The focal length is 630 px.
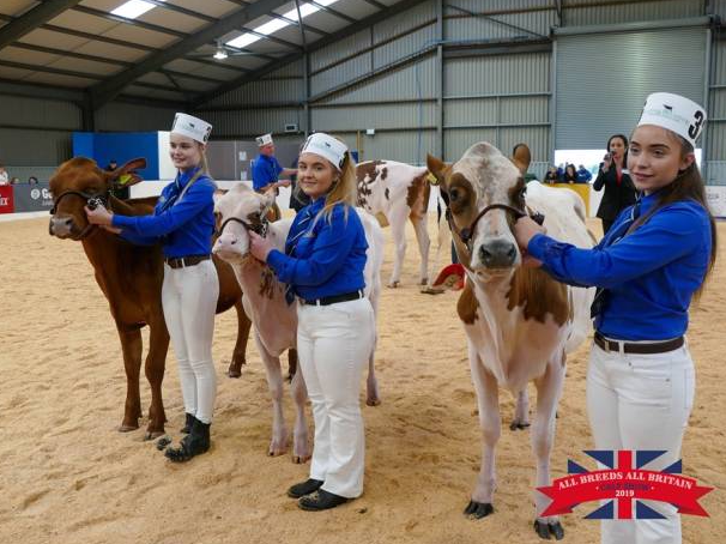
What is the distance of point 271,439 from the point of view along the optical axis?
390 cm

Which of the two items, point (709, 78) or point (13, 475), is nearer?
point (13, 475)

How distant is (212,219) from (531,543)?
238 centimetres

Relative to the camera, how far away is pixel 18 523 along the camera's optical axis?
298cm

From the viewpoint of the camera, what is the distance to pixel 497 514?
299cm

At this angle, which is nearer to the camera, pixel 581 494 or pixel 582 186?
pixel 581 494

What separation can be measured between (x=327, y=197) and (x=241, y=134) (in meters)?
25.8

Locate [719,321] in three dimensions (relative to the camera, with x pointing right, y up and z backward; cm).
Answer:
(377, -53, -664)

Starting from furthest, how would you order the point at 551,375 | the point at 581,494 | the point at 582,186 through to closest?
the point at 582,186, the point at 551,375, the point at 581,494

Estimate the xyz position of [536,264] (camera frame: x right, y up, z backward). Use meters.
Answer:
(0.57, 0.03, -2.08)

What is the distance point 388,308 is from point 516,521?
4.70 meters

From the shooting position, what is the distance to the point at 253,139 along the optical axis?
27245mm

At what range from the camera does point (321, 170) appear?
292 centimetres

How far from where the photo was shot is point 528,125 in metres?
22.5

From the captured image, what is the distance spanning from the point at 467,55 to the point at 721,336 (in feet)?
62.4

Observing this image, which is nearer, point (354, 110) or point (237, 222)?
point (237, 222)

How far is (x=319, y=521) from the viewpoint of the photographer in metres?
2.93

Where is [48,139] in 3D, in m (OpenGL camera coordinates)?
(-11.74, 4.94, -23.45)

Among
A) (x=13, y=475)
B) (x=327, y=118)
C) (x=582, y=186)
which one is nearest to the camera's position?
(x=13, y=475)

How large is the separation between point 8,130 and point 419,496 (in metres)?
23.7

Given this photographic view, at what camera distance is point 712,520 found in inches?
114

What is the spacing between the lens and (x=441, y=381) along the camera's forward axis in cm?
495

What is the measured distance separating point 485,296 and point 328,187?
3.06 ft
